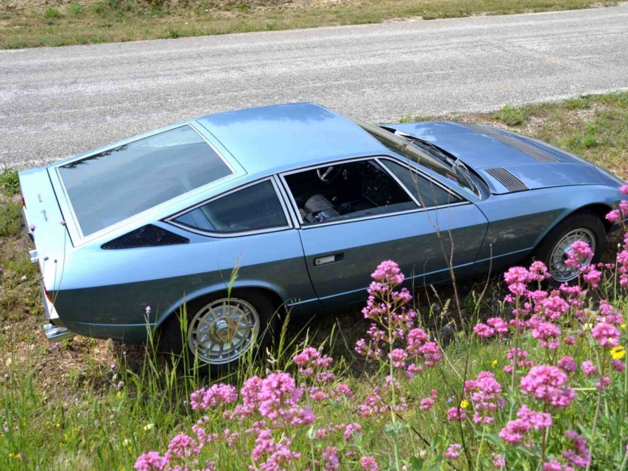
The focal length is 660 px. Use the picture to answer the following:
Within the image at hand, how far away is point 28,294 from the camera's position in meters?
5.17

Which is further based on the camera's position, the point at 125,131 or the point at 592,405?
the point at 125,131

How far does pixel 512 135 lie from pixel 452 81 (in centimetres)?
462

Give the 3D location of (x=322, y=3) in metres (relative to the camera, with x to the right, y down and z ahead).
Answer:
(0.23, -6.04, 17.17)

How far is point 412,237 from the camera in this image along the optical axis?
15.0 feet

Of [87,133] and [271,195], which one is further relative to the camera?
[87,133]

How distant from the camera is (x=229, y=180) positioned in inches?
165

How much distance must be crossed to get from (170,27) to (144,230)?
1136cm

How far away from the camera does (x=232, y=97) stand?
384 inches

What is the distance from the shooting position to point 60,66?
452 inches

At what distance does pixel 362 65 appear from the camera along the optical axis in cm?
1149

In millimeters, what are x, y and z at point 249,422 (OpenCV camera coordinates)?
(-262, 757, 2682)

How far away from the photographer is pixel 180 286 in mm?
3960

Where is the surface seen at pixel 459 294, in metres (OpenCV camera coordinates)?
(1.19, 0.48, 5.37)

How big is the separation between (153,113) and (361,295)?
5.57m

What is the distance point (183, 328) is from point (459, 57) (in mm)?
10361

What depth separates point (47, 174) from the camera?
477cm

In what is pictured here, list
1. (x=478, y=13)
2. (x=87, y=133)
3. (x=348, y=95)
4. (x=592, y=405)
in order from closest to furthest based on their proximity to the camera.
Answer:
1. (x=592, y=405)
2. (x=87, y=133)
3. (x=348, y=95)
4. (x=478, y=13)

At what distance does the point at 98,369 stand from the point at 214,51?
9221 millimetres

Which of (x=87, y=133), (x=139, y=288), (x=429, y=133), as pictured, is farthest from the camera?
(x=87, y=133)

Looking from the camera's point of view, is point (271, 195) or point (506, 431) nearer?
point (506, 431)

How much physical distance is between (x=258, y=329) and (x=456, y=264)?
1.57 m

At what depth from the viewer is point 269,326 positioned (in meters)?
4.36
